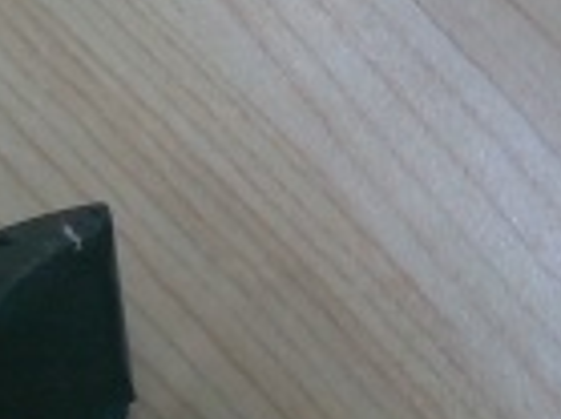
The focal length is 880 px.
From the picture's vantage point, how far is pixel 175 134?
4.85 inches

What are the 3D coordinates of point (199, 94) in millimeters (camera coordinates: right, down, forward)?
(-10, -16, 124)

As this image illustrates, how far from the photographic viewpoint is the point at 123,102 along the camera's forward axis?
0.126 m

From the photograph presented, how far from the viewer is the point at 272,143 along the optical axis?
120 millimetres

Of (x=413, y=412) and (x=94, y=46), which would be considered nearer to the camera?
(x=413, y=412)

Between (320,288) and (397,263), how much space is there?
0.40 inches

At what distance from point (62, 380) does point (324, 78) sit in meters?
0.057

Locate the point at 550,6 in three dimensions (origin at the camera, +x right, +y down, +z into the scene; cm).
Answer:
(3.8, -2.9, 11.8)

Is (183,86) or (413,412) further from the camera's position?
(183,86)

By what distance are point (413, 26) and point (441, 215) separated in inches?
1.12

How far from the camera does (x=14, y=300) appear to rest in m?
0.076

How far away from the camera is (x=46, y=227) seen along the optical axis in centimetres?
8.6

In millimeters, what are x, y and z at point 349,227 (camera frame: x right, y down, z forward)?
(9, 2, 114)

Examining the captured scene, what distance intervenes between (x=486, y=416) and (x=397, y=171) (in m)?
0.034

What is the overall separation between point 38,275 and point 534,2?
77 mm

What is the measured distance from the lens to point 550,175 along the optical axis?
0.363 feet

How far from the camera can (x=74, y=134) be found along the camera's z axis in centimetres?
12.6

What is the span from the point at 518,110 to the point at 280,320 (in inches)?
1.64

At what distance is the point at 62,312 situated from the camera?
0.082m

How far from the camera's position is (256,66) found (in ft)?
0.408
